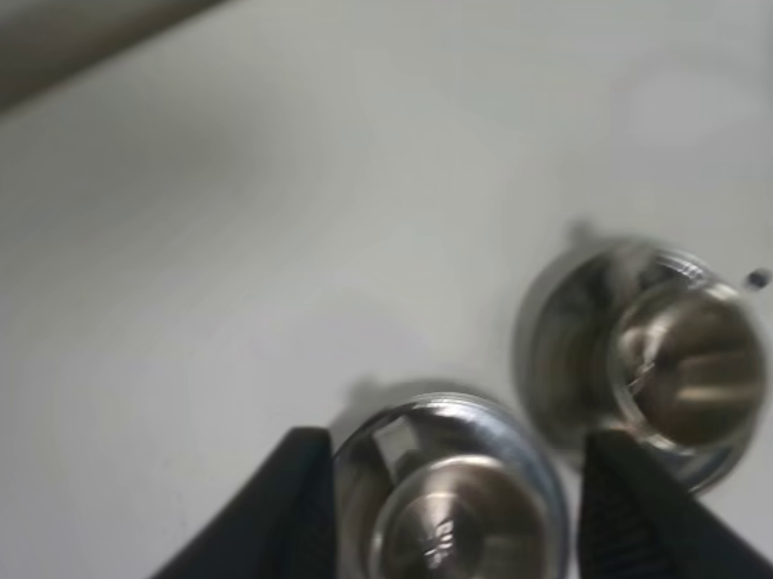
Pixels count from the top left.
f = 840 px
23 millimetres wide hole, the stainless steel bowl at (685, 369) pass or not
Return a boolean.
false
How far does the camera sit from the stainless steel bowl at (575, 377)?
Depth: 317 millimetres.
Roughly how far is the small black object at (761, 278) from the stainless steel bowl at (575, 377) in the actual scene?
My estimate is 99 millimetres.
